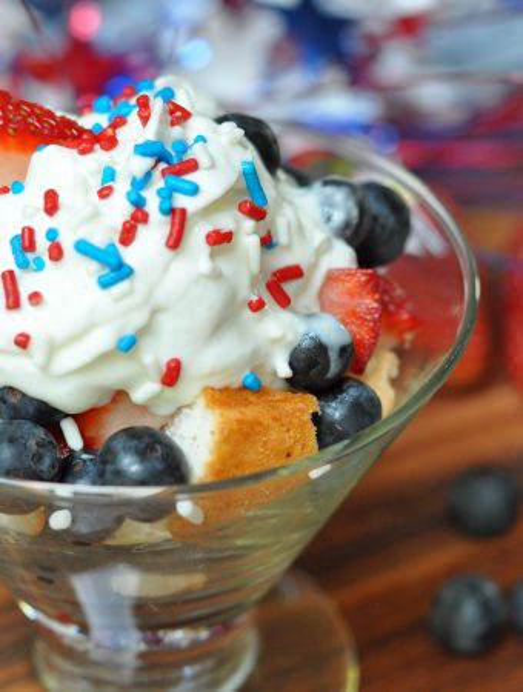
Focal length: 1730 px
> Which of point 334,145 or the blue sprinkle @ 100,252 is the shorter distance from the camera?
The blue sprinkle @ 100,252.
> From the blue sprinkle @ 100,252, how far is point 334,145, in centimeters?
9.8 centimeters.
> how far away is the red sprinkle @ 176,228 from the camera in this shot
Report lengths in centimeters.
28.4 centimeters.
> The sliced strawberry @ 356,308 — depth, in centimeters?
30.7 centimeters.
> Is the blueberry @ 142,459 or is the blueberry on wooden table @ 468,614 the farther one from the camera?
The blueberry on wooden table.
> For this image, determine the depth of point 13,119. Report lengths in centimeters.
30.1 centimeters.
